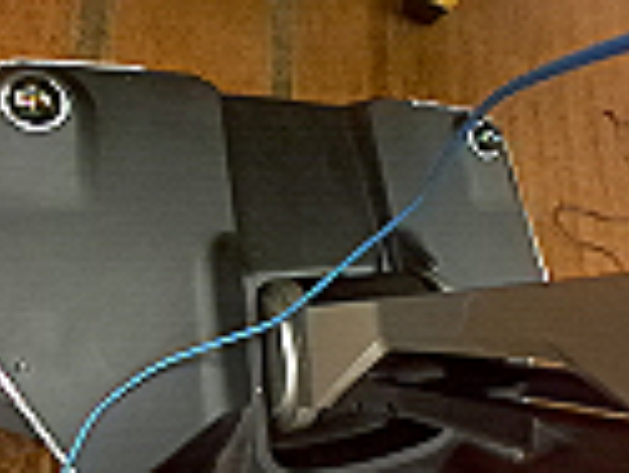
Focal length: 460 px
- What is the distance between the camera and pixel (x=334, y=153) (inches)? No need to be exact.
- Approximately 23 inches.
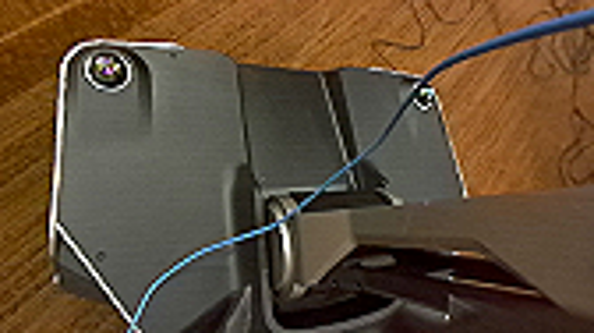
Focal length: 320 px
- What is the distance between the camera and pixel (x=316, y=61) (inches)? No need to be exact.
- Approximately 36 inches.
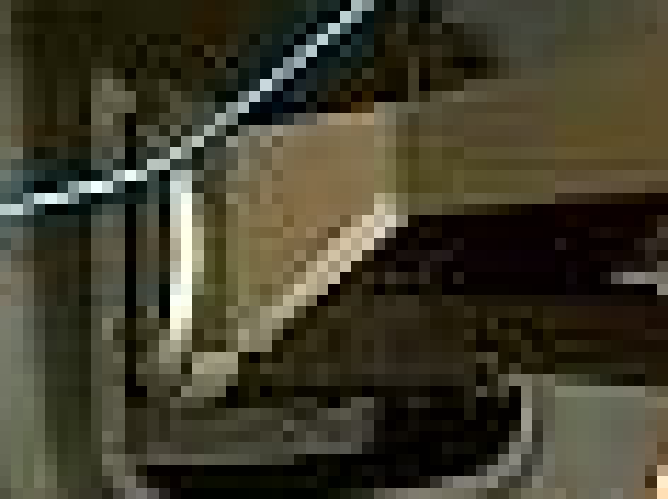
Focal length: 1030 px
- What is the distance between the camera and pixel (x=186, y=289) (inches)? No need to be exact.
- Approximately 14 inches.
